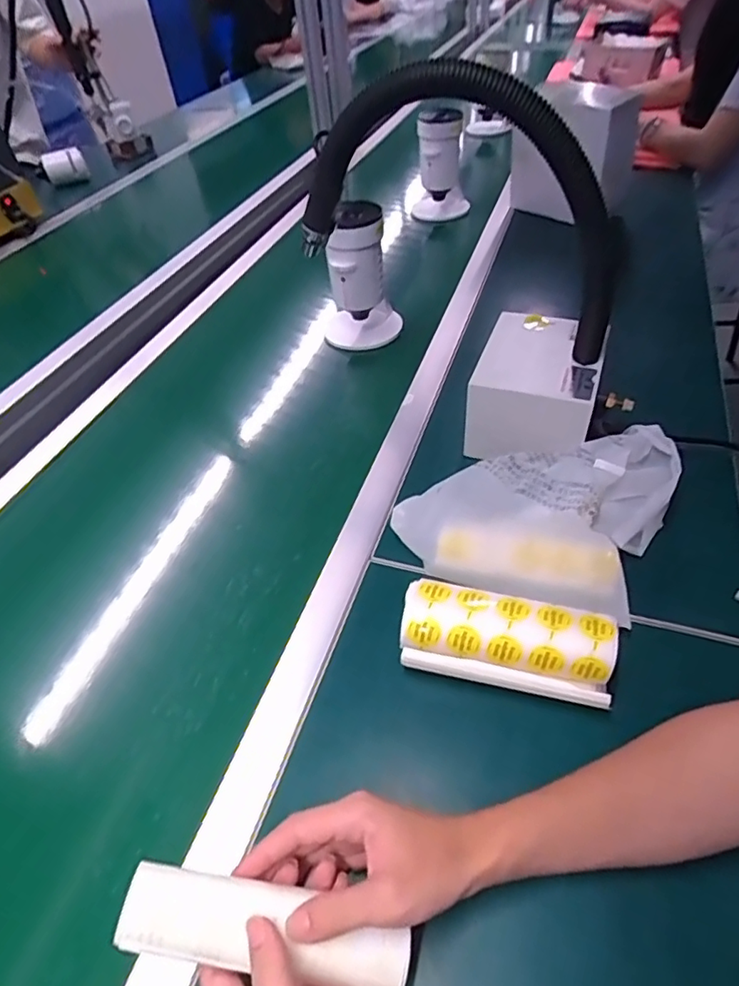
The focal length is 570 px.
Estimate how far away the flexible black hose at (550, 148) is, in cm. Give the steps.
Opposite edges: (323, 143), (618, 261)
Actual size: about 31.7 cm
Size in the image = sqrt((618 - 323)^2 + (261 - 143)^2) = 318 px
Depth = focal length * actual size / size in the image = 570 * 31.7 / 318 = 56.8 cm
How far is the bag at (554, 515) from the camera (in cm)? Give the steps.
Opposite edges: (390, 526), (662, 526)
Actual size: about 27.8 cm
Size in the image = 662 - 390 = 272 px
Depth = focal length * actual size / size in the image = 570 * 27.8 / 272 = 58.3 cm
